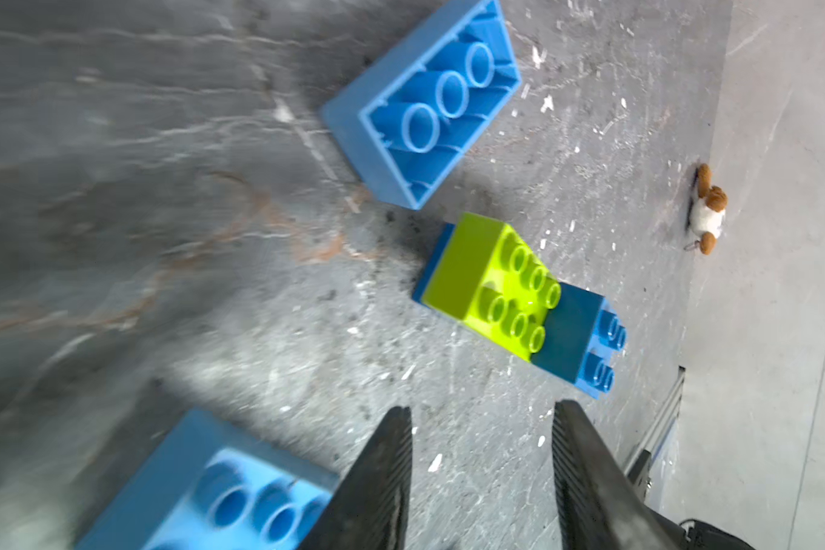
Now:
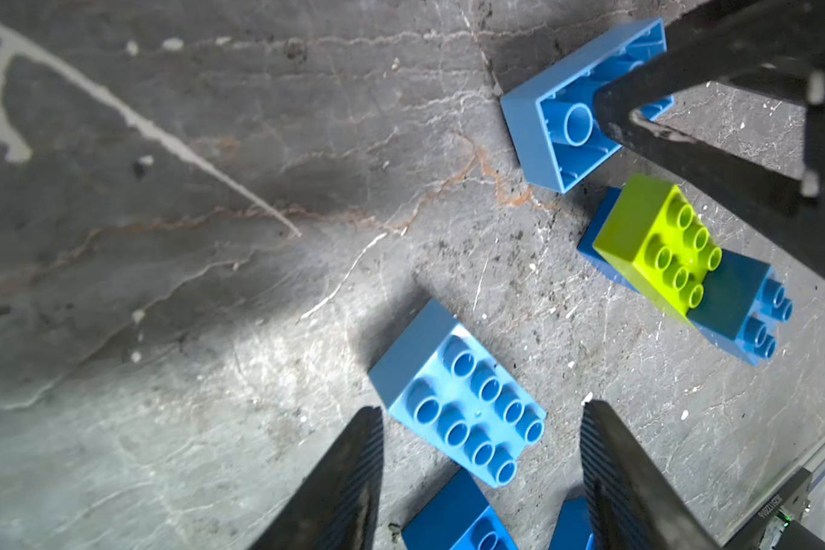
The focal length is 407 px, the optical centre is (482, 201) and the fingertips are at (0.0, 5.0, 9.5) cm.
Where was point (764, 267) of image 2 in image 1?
[599, 300]
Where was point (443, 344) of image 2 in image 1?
[198, 482]
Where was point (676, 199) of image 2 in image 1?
[509, 240]
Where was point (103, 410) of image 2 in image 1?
out of view
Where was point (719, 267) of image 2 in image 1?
[558, 303]
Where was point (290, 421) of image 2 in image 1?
out of view
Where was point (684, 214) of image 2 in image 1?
[518, 256]
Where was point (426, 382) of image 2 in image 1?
out of view
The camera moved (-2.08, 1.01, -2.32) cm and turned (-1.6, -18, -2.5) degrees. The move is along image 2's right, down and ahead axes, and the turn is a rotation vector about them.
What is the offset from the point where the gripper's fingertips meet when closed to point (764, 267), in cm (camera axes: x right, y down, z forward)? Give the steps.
Match in image 1: (599, 300)
Lens distortion: small
With the camera's turn undone = (599, 300) rotated by (1.6, 18, 2.5) degrees = (750, 311)
Shift in y = 311 - 267 = 44 px
Pixels from centre = 311 - 201 = 110 px
Depth = (focal length * move down - pixels from centre * move ahead) / shift = (407 * 1.01 - 110 * (-2.32)) / 44 = (411.07 - (-255.2)) / 44 = 666.27 / 44 = 15.1 cm
Right of the camera ~ 10.5 cm
Down from the camera ~ 2.3 cm
From the fingertips = (right, down, depth) - fingertips = (10.5, 2.3, 15.1) - (0.0, 5.0, 9.5) = (10.5, -2.7, 5.6) cm
Would closing now pinch that exact spot? no
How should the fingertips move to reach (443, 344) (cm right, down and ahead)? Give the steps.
Match in image 1: (198, 482)
Lens distortion: small
With the camera's turn undone = (198, 482) rotated by (1.6, 18, 2.5) degrees = (352, 419)
Shift in x = 352 - 443 = -91 px
Pixels from centre = 352 - 482 = -130 px
Depth = (focal length * move right - pixels from centre * move ahead) / shift = (407 * (-2.08) - (-130) * (-2.32)) / (-91) = (-846.56 - 301.6) / (-91) = -1148.16 / (-91) = 12.6 cm
Right of the camera ~ -1.2 cm
Down from the camera ~ 4.1 cm
From the fingertips = (right, down, depth) - fingertips = (-1.2, 4.1, 12.6) - (0.0, 5.0, 9.5) = (-1.2, -0.9, 3.1) cm
Would closing now pinch that exact spot? no
